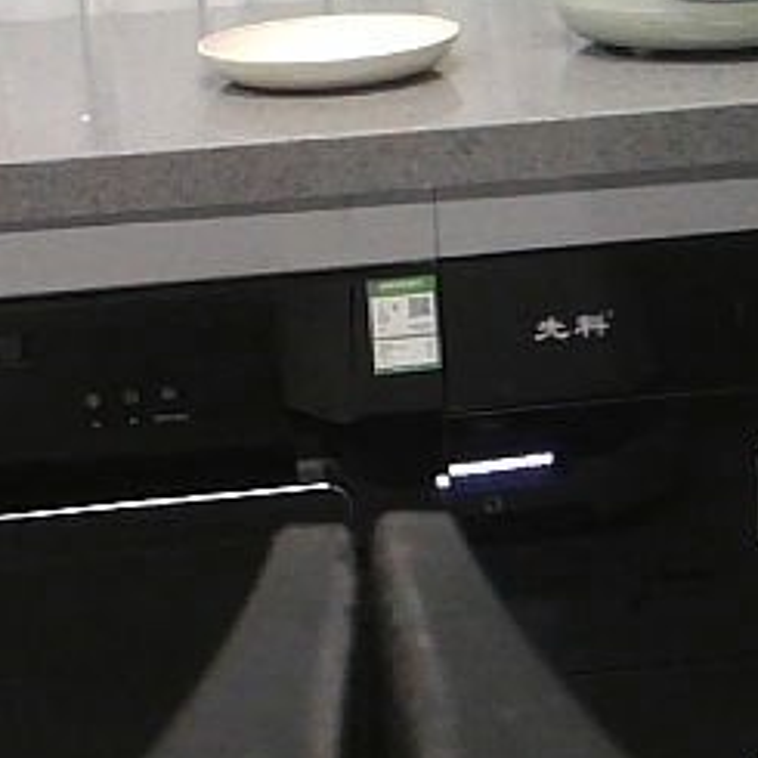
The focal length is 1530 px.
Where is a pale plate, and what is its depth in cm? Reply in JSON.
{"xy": [382, 57], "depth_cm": 106.1}
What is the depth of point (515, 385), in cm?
101.8
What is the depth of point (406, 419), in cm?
101.9
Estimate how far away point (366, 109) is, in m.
1.016
